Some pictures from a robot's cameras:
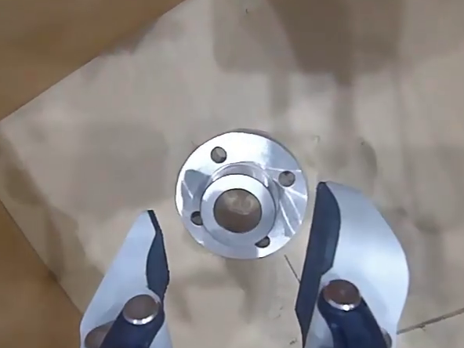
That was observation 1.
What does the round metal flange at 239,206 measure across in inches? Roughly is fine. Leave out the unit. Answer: 2
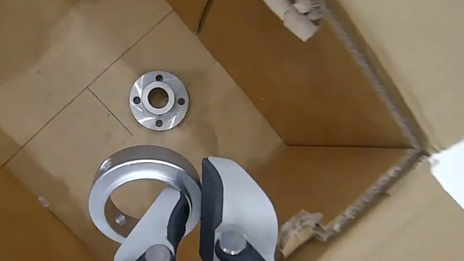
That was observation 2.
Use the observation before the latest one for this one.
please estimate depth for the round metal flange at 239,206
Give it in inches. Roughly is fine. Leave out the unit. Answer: 6
